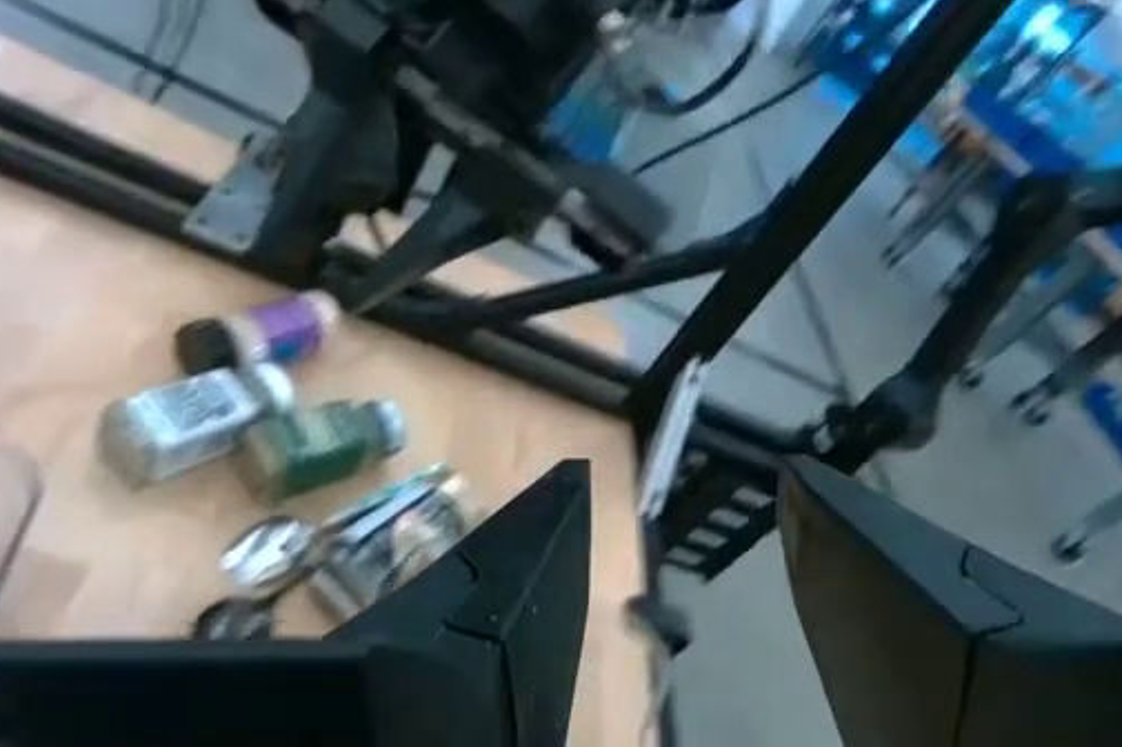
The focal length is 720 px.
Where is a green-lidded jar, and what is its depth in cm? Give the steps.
Pixel: (307, 445)
Opposite edges: (243, 468), (401, 416)
Apparent size = √((401 - 243)² + (468 - 416)²) = 166 px
True size ≈ 11.0 cm
Depth = focal length × true size / apparent size = 720 × 11.0 / 166 = 47.7 cm
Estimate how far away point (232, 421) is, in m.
0.453
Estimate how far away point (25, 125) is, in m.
0.568
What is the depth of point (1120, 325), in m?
3.398
